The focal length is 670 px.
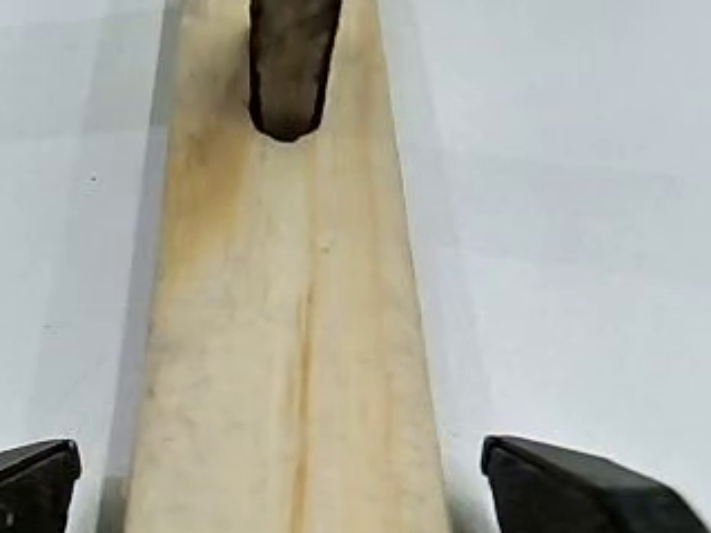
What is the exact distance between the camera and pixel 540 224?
0.14m

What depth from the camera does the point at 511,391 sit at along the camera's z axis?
118 mm

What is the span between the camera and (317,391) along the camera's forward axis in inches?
3.47

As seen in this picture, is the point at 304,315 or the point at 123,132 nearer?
the point at 304,315

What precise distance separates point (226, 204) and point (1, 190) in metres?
0.06

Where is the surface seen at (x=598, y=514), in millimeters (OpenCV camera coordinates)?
(25, 26, 69)

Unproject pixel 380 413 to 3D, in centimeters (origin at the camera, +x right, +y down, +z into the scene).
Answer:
(0.3, 1.9, 8.7)

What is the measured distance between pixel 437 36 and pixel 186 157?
0.09 metres

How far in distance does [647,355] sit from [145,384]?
8.7 centimetres

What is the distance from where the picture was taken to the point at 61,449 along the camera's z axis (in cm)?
8.5

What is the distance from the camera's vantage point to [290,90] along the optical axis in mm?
110

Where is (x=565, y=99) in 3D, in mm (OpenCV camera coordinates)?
(45, -35, 167)

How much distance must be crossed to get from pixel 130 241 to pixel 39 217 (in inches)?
0.77

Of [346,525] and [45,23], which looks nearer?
[346,525]

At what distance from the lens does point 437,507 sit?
0.08 m

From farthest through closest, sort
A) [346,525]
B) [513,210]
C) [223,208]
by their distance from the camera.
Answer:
[513,210], [223,208], [346,525]

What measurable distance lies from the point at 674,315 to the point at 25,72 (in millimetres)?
146

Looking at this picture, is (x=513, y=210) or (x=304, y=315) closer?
(x=304, y=315)

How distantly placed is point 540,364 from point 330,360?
0.05m

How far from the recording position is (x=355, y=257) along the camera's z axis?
10.3 centimetres

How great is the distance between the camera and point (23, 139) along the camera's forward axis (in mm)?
147

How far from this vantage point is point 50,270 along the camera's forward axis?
126 mm

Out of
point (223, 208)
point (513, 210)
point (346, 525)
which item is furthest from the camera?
point (513, 210)
